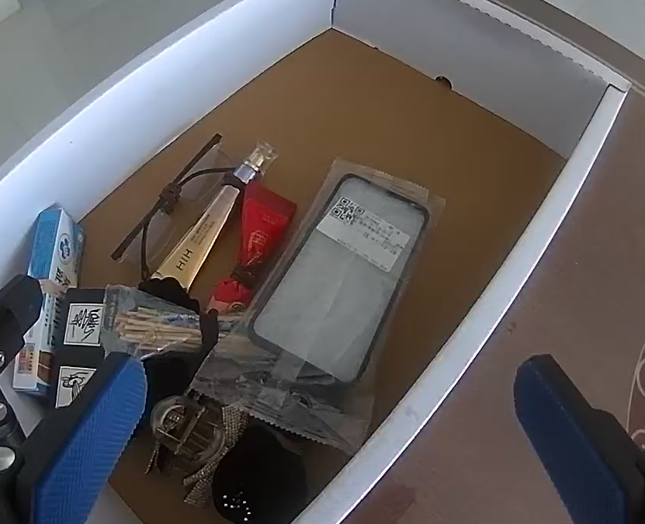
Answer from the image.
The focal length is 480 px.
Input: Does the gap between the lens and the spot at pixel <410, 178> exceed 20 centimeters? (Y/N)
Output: Y.
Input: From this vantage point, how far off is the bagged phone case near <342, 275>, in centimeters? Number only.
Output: 31.6
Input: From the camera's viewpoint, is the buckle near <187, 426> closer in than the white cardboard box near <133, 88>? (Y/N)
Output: Y.
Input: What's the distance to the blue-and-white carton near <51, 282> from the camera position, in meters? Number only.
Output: 0.320
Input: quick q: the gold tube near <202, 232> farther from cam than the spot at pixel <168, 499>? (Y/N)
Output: Y.
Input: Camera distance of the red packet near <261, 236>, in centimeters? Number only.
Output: 34.7
